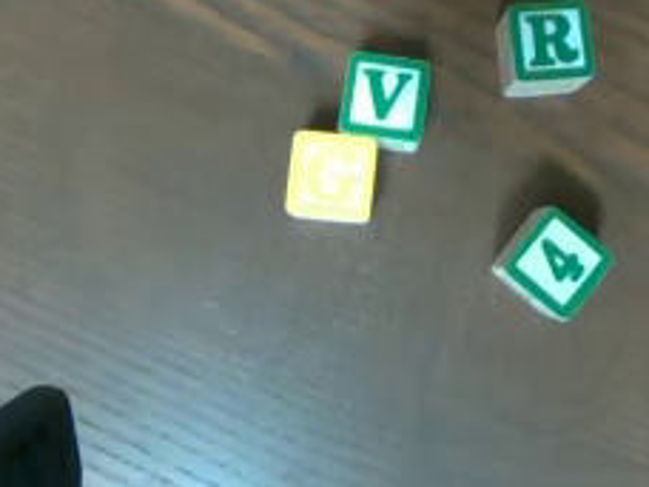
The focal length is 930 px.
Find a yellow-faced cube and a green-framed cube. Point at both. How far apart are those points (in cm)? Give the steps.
Yellow-faced cube: pixel (334, 158), depth ~ 33.2 cm
Green-framed cube: pixel (385, 81), depth ~ 33.7 cm
Gap in the image plane ~ 3.3 cm
Depth gap = 33.7 - 33.2 = 0.5 cm
Straight-line distance = sqrt(gap in the image plane**2 + depth gap**2) = sqrt(3.3**2 + 0.5**2) = 3.3 cm
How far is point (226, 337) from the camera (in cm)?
35.0
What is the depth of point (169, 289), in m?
0.351
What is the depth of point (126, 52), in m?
0.365
